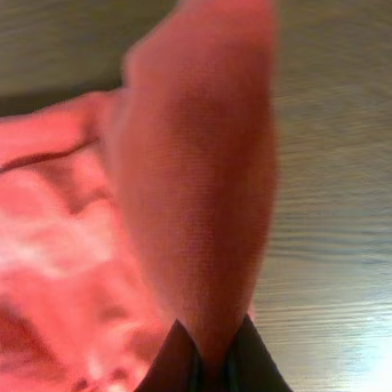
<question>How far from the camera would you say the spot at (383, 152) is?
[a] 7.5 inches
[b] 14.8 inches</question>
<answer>[a]</answer>
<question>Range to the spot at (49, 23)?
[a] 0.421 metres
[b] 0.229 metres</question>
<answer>[b]</answer>
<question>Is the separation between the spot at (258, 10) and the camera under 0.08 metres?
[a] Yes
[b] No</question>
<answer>[b]</answer>
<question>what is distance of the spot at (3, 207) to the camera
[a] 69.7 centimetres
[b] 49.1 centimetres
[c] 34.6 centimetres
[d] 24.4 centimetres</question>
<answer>[d]</answer>
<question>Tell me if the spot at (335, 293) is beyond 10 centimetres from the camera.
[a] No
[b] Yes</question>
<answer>[b]</answer>
